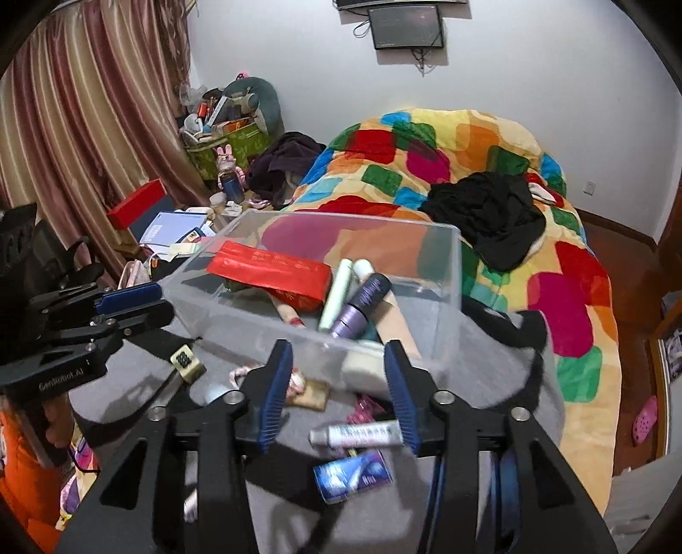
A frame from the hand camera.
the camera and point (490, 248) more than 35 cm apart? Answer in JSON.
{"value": true}
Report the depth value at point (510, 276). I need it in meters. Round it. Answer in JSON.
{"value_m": 0.44}
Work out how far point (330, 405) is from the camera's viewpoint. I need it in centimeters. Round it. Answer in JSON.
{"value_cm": 20}
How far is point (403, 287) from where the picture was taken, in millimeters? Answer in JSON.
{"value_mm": 285}
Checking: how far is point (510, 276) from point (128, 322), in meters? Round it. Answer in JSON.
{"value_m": 0.57}
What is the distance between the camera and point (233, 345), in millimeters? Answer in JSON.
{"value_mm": 231}
